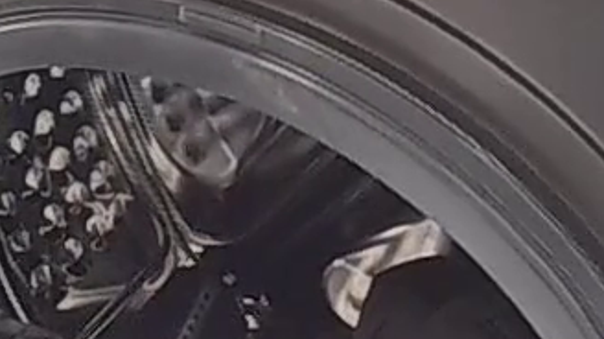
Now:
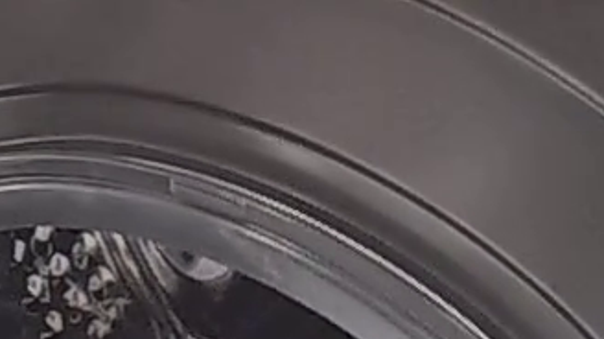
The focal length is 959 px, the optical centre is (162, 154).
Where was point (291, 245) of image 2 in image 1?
[311, 78]
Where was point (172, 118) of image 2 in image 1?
out of view
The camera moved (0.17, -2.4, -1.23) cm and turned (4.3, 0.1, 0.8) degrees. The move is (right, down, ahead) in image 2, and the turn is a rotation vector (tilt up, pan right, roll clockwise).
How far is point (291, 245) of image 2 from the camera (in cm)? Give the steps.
Match in image 1: (311, 78)
Lens distortion: small
Without the rotation = (311, 78) rotated by (-4.3, -0.1, -0.8) degrees = (308, 148)
Disparity in y = 148 - 245 = -97 px
Pixels from centre = 148 - 154 = -6 px
Depth = (focal length * move down - pixels from centre * move ahead) / disparity = (959 * (-2.4) - (-6) * (-1.23)) / (-97) = (-2301.6 - 7.38) / (-97) = -2308.98 / (-97) = 23.8 cm
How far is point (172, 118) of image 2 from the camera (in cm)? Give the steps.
Match in image 1: out of view, so can't triangulate
Depth ~ 23.4 cm
